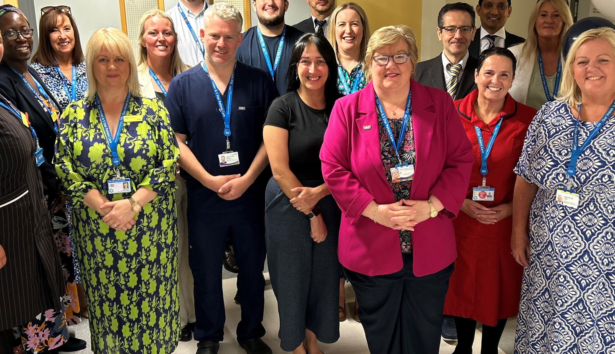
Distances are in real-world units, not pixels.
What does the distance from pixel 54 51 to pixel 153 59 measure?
63 centimetres

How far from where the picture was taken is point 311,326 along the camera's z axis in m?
3.17

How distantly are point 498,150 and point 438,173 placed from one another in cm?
49

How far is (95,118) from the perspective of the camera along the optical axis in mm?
2883

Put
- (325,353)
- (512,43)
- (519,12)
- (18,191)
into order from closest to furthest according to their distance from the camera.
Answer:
1. (18,191)
2. (325,353)
3. (512,43)
4. (519,12)

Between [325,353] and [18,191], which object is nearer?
[18,191]

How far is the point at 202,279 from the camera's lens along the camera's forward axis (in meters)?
3.34

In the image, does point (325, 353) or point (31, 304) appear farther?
point (325, 353)

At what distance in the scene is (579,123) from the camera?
2553 mm

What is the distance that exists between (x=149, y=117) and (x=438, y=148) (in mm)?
1361

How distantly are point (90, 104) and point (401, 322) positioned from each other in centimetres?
176

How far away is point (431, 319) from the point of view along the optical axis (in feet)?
9.00

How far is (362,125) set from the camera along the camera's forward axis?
2.58 metres

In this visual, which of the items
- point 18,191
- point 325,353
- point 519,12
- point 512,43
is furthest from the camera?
point 519,12

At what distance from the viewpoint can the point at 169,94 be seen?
10.6 ft

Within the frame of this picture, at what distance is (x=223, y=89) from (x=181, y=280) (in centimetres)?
125

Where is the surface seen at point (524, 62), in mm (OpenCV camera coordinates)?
(1292, -683, 3596)

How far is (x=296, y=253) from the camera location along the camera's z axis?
2.98 m

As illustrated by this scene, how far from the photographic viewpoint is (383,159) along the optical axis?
8.48 feet

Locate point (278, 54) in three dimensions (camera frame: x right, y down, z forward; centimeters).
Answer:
(-19, -80, 404)

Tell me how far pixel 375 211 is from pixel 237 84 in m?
1.13

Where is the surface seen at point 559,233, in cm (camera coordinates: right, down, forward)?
(110, 25, 261)

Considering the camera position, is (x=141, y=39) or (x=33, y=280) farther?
(x=141, y=39)
